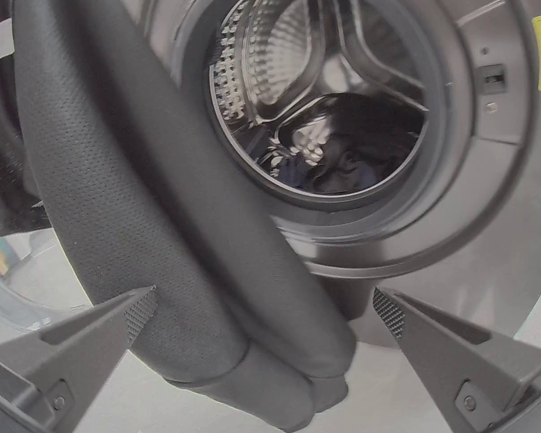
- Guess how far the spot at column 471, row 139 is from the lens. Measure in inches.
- About 5.6 inches
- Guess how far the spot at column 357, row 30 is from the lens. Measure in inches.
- About 12.5 inches
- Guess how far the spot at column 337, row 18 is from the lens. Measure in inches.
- About 12.6 inches
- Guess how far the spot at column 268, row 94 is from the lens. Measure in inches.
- About 19.9 inches
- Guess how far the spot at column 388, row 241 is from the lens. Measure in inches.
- About 9.8 inches
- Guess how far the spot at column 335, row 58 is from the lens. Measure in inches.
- About 14.6 inches
